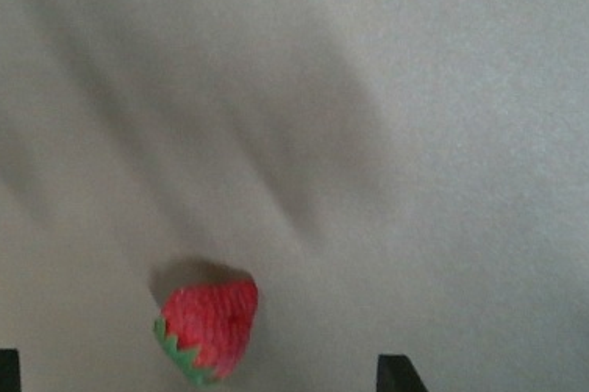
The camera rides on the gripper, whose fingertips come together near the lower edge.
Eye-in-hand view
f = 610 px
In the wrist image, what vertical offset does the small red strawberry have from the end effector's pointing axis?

up: 9 mm

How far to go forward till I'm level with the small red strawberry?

30 mm

